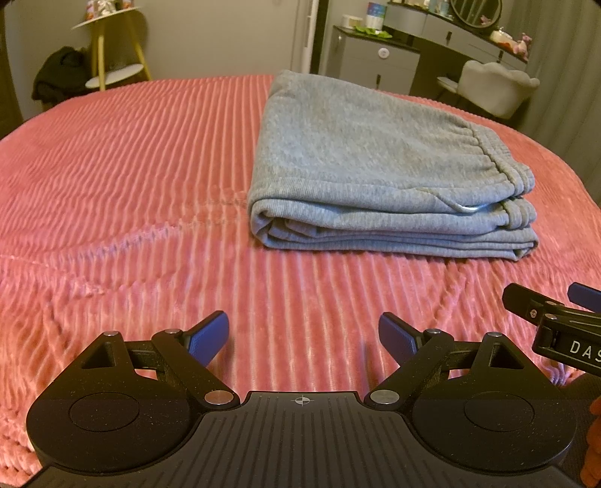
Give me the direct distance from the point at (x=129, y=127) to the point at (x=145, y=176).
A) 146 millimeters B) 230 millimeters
A
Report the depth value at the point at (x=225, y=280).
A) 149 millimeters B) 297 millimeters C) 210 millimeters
C
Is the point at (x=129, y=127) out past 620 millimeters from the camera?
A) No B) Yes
A
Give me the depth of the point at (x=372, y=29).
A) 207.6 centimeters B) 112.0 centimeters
B
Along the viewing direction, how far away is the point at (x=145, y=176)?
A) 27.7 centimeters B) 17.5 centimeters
A
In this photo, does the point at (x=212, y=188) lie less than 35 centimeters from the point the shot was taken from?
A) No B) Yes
B
